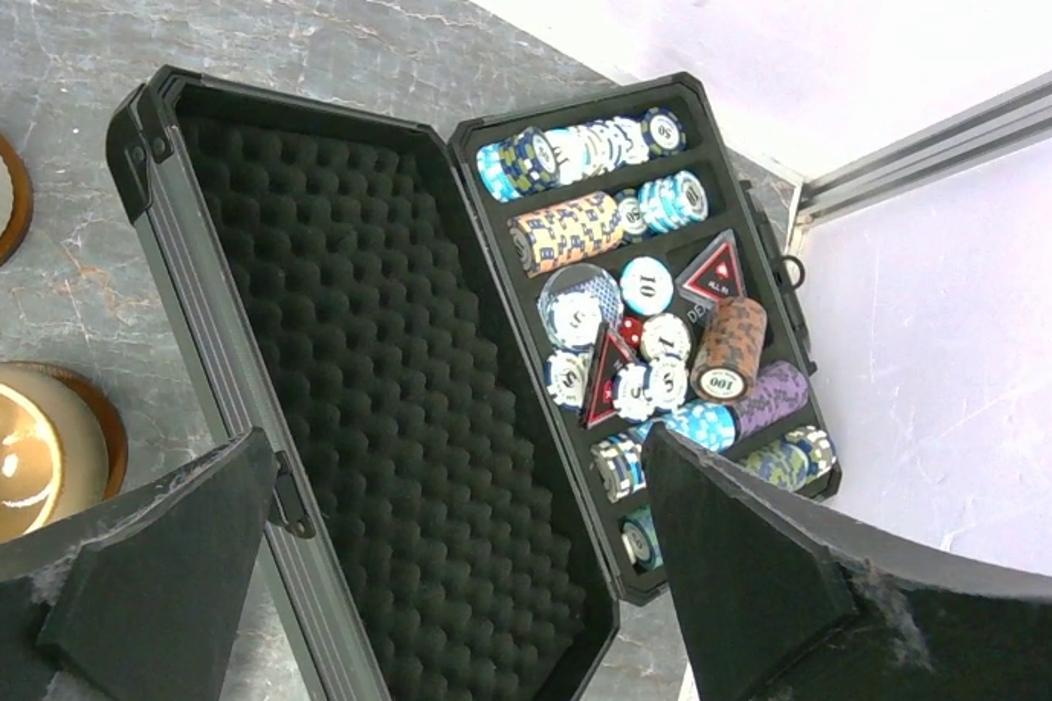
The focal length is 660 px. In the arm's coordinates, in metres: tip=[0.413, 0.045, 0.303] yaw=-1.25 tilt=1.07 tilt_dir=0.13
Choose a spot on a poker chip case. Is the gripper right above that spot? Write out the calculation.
Poker chip case: pixel (347, 289)
Going straight down, the gripper lands at: (349, 455)
Gap right in the image ~ 0.001 m
Gap up in the image ~ 0.083 m
Image right, in the arm's axes = (cos(yaw), sin(yaw)) = (cos(-1.25), sin(-1.25)) = (0.315, -0.949)
Image up, in the arm's axes = (-sin(yaw), cos(yaw)) = (0.949, 0.315)
Move = gap right * image right + gap up * image up = 0.001 * (0.315, -0.949) + 0.083 * (0.949, 0.315) = (0.079, 0.025) m
Target = tip + move = (0.413, 0.045) + (0.079, 0.025) = (0.492, 0.070) m
Distance to move = sqrt(0.079**2 + 0.025**2) = 0.083 m
Lined up (within 0.02 m)? 0.083 >= 0.02, so no
